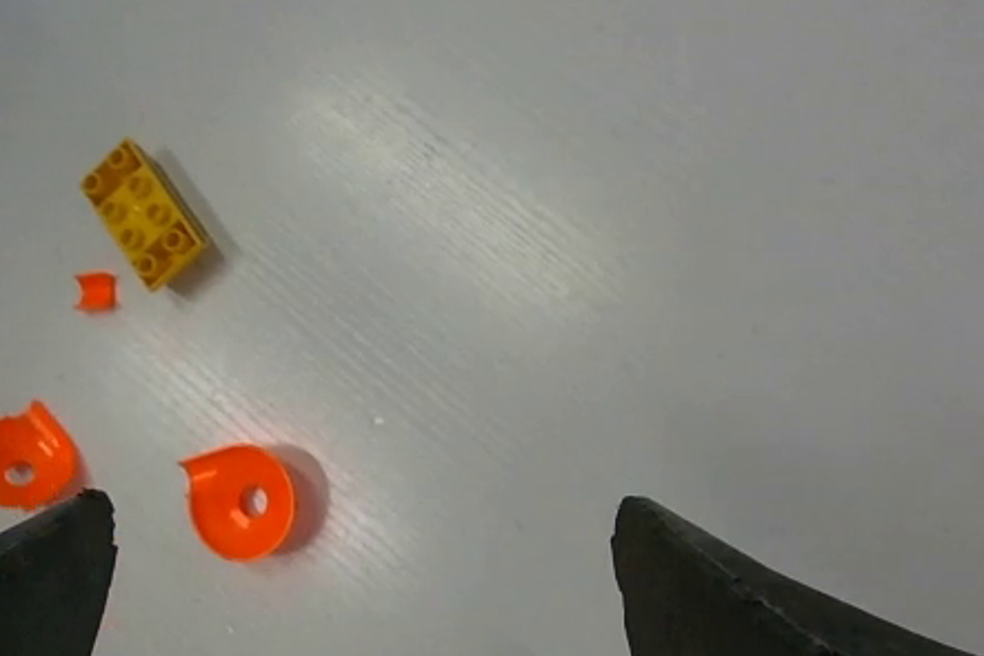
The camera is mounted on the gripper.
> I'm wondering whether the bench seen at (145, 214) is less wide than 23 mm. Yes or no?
No.
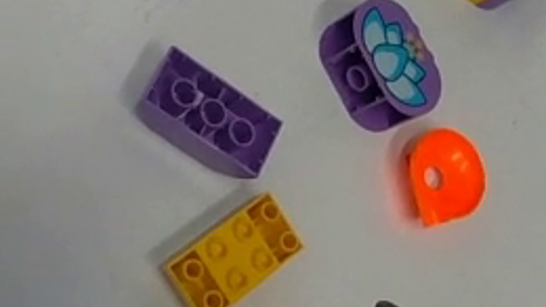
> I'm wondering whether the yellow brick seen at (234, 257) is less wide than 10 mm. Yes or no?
No.
